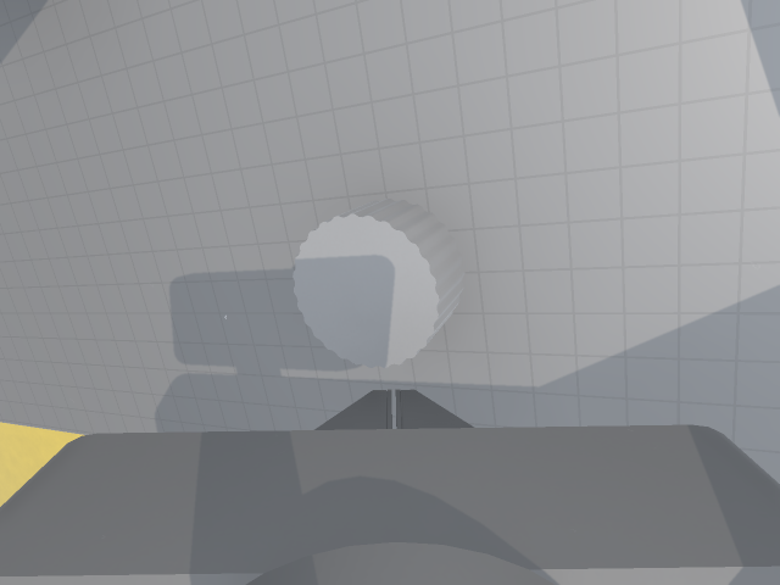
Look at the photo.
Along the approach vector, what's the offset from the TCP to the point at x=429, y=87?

10 mm

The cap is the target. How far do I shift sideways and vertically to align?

4 mm left, then 34 mm up

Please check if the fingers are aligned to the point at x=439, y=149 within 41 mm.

nope

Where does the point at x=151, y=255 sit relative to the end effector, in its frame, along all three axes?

88 mm left, then 28 mm up, then 56 mm forward

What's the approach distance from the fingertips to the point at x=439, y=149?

10 mm

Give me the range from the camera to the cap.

131 mm

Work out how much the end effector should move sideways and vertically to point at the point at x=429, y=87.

9 mm right, then 81 mm up

